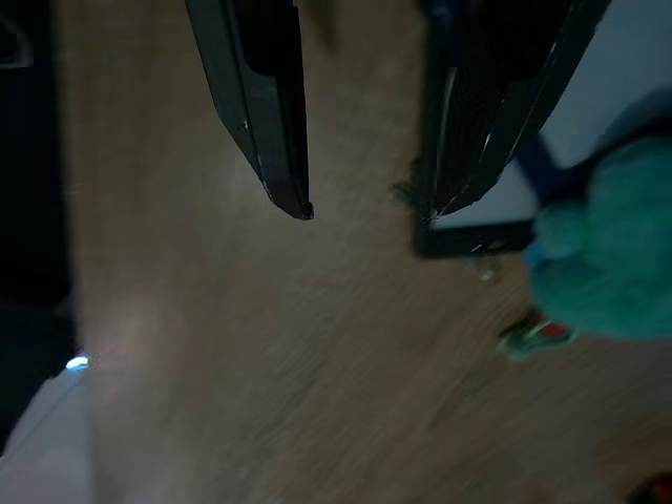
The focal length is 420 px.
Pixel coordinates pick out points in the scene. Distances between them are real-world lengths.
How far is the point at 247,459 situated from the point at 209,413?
0.248 ft

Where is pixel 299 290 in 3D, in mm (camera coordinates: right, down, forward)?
(-18, 15, 204)

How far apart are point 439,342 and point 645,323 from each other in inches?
4.08

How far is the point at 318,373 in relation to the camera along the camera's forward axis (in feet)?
0.84

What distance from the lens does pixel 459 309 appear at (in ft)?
0.72

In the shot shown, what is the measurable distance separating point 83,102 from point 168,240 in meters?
0.06

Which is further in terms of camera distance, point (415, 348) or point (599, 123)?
point (415, 348)

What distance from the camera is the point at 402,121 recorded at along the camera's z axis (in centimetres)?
14.2

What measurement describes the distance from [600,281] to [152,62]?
0.17 metres

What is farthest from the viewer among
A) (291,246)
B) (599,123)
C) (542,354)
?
(542,354)

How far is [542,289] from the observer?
173mm

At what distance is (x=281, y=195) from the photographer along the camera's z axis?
90mm

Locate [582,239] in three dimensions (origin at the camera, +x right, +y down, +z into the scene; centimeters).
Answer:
(8.7, -0.7, 14.8)

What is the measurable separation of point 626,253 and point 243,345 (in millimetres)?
186

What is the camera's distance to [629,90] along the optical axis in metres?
0.12

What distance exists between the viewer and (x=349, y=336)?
231mm

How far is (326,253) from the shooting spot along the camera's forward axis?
0.614 ft

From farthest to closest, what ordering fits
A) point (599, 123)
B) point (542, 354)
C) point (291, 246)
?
point (542, 354) > point (291, 246) > point (599, 123)

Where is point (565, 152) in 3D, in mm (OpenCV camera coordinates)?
(77, -36, 140)

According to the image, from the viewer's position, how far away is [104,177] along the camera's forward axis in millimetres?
157

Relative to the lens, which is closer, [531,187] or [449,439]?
[531,187]
